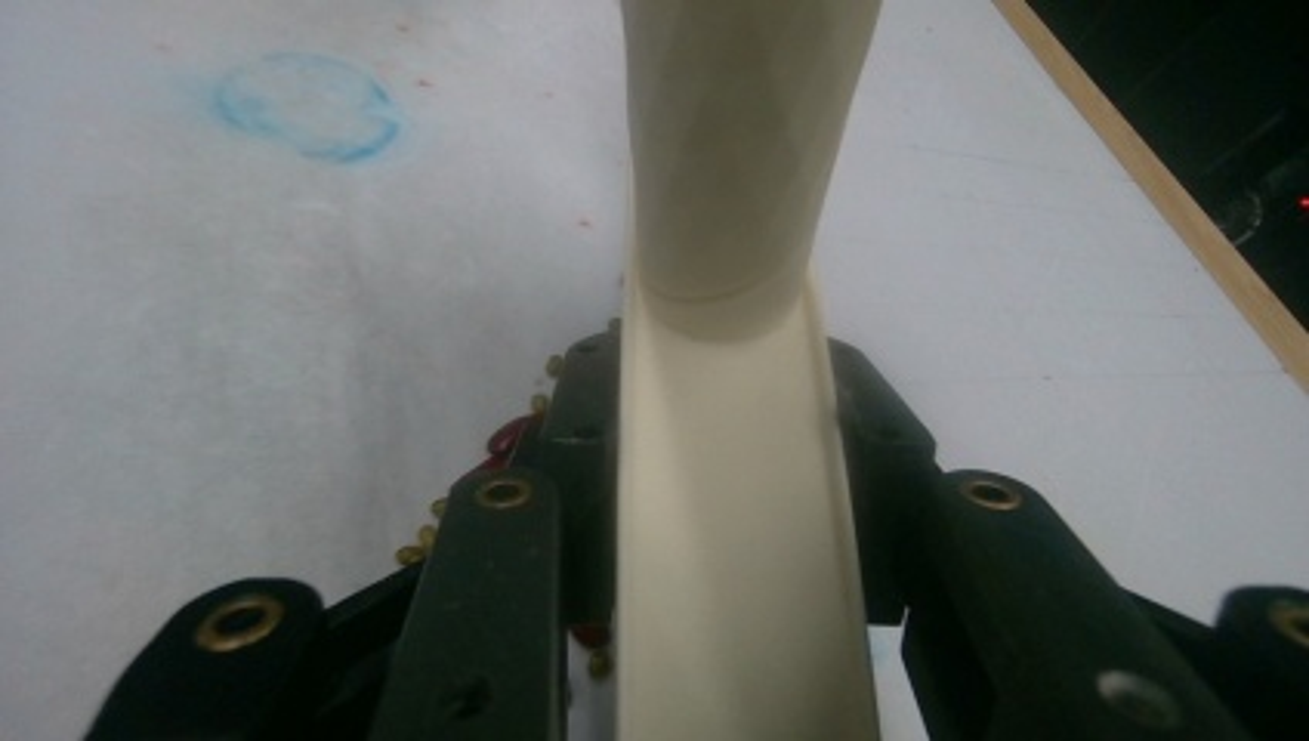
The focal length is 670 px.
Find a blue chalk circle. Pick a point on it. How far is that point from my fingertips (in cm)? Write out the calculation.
Where the fingertips would meet: at (706, 409), depth ≈ 11.2 cm
Blue chalk circle: at (297, 100), depth ≈ 19.4 cm
Forward = object depth - fingertip depth = 19.4 - 11.2 = 8.2 cm
Right of the fingertips ≈ -11.2 cm
Down from the fingertips ≈ -8.5 cm
Straight-line distance = √(forward² + right² + down²) = √(8.2² + (-11.2)² + (-8.5)²) = 16.3 cm
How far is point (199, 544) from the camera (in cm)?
12.5
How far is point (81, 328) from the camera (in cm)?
13.9
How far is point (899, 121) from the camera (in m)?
0.305
